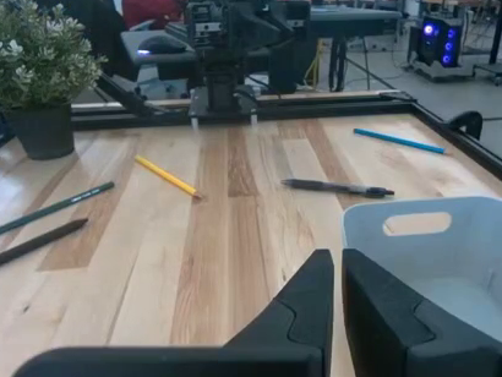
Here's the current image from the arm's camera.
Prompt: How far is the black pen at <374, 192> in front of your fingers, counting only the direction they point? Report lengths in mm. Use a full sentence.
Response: Depth-wise, along the approach, the black pen at <374, 192> lies in front of the fingers by 362mm.

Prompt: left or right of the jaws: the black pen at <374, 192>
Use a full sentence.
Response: Compared with the jaws, the black pen at <374, 192> is off to the right.

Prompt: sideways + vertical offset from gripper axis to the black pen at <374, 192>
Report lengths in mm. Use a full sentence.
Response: In the gripper's own frame, pointing the fingers straight at the black pen at <374, 192> calls for a shift of 83mm right and 115mm down.

